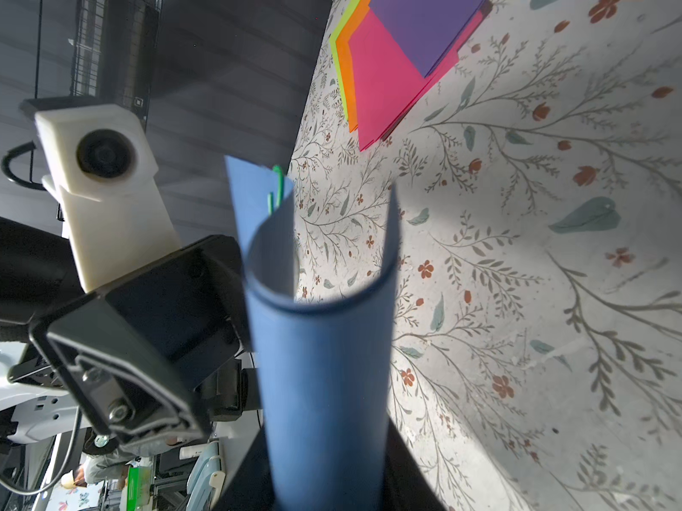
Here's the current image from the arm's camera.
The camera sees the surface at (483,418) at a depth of 21.1 centimeters.
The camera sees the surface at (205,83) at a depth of 55.7 centimeters.
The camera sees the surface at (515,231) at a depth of 21.0 centimeters.
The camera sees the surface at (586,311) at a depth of 17.1 centimeters.
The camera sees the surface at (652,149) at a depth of 15.6 centimeters.
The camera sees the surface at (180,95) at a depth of 54.7 centimeters.
